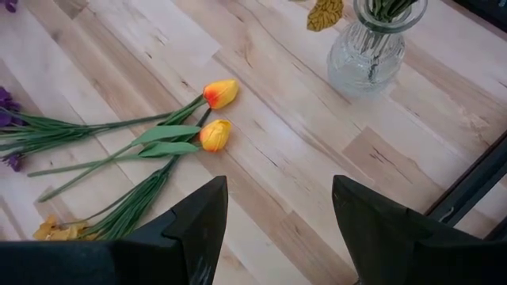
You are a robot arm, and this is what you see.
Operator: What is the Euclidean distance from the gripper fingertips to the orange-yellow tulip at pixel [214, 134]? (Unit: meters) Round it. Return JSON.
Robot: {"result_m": 0.20}
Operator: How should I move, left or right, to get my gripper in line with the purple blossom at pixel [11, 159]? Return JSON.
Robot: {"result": "left"}
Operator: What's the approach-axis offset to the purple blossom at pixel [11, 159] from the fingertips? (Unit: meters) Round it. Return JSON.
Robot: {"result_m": 0.24}
